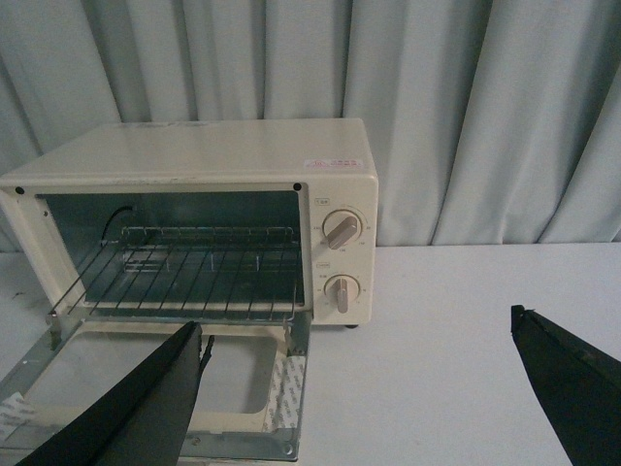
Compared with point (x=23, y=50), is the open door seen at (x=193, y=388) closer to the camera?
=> Yes.
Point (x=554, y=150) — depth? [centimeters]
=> 49.2 cm.
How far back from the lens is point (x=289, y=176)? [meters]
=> 0.322 m.
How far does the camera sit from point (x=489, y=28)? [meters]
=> 0.406 m.
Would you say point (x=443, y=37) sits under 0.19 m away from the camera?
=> No.
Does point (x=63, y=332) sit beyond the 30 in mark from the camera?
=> No.
